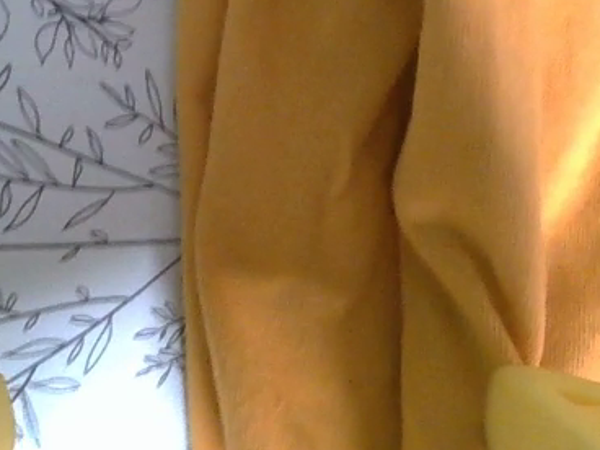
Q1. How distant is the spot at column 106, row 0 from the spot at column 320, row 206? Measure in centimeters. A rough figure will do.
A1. 5 cm

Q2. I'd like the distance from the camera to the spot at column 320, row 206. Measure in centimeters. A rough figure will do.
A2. 11 cm

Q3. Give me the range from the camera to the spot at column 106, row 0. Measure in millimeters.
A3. 97 mm

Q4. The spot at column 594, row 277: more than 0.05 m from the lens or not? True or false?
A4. True

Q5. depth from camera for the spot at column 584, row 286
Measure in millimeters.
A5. 122 mm

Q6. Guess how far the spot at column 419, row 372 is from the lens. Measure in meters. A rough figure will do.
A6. 0.10 m

